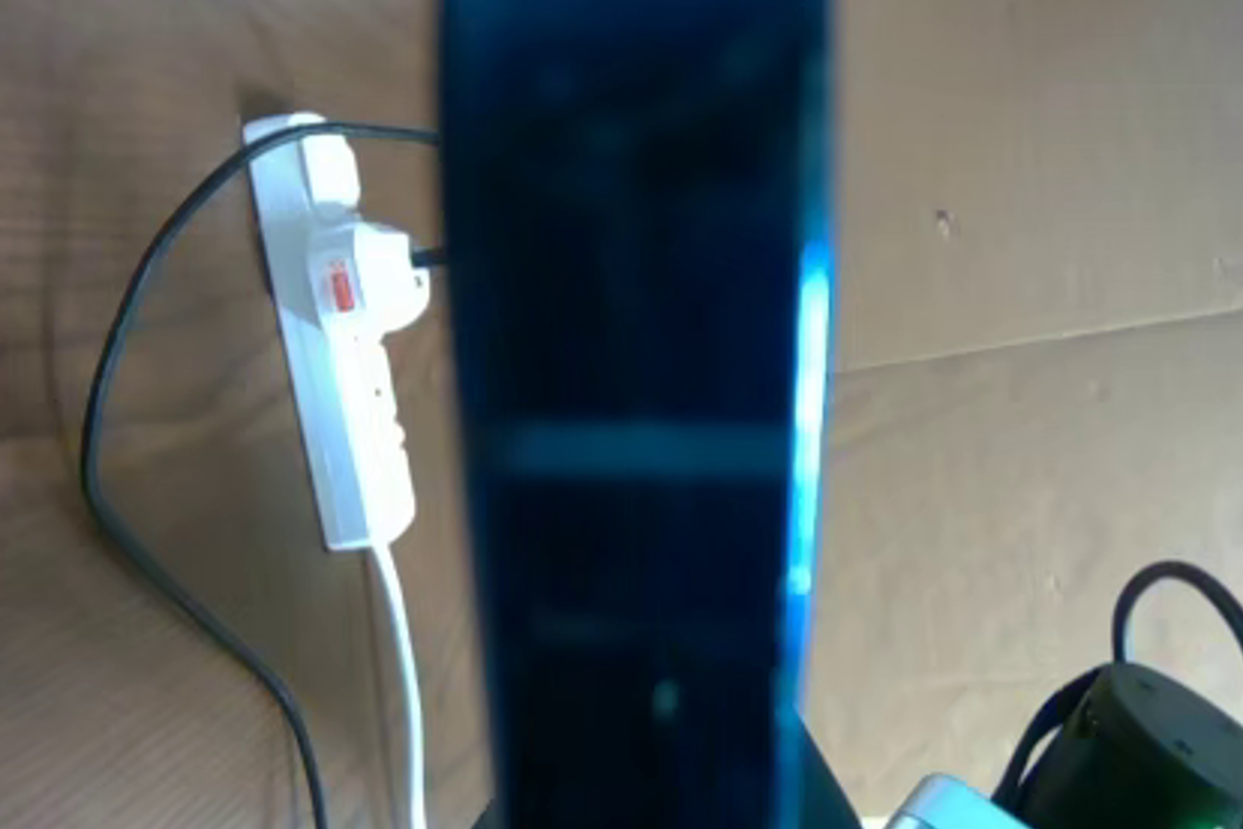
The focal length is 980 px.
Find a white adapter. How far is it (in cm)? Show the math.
Location: (349, 286)
Edge pixels: (318, 135), (401, 532)
Size in the image = √((401 − 318)² + (532 − 135)²) = 406 px
True size ≈ 19.5 cm
Distance from the camera = focal length × true size ÷ size in the image = 980 × 19.5 ÷ 406 = 47.1 cm
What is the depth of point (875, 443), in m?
0.858
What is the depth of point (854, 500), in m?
0.866
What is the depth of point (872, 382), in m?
0.853
